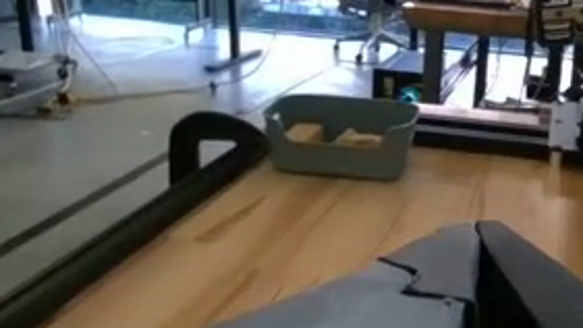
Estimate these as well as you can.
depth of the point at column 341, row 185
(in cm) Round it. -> Approx. 66 cm
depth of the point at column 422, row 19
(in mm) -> Approx. 2053 mm
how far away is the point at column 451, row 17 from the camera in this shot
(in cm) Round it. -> Approx. 201 cm
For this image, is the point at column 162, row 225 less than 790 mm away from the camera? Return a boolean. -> True
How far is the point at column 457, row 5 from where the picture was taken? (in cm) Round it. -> Approx. 209 cm
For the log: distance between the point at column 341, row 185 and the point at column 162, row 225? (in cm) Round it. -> Approx. 18 cm
